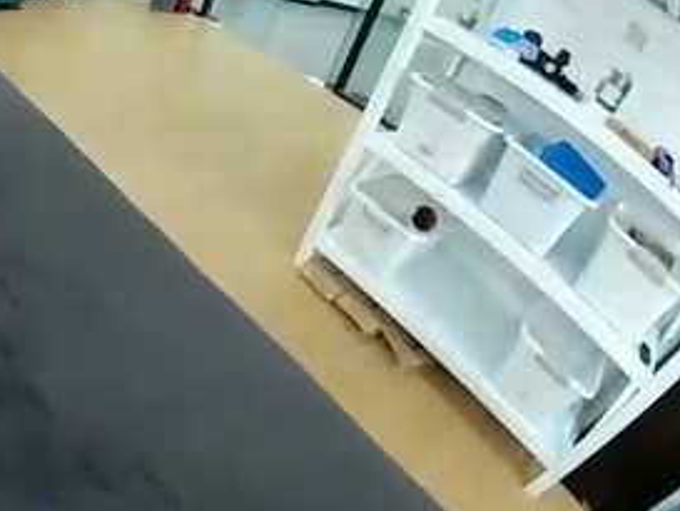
The depth of the spot at (x=185, y=1) is 3.52 meters.
As for the spot at (x=569, y=385) and the spot at (x=78, y=285), the farther away is the spot at (x=569, y=385).
The z-distance from the camera to the spot at (x=110, y=504) is 0.30 meters.
The segment joining the spot at (x=474, y=482) and the spot at (x=180, y=33) has a length of 3.18 meters.
Measured from the camera, the spot at (x=312, y=469) is 0.39 meters away.
Looking through the camera, the spot at (x=180, y=33) is about 3.24 meters away.
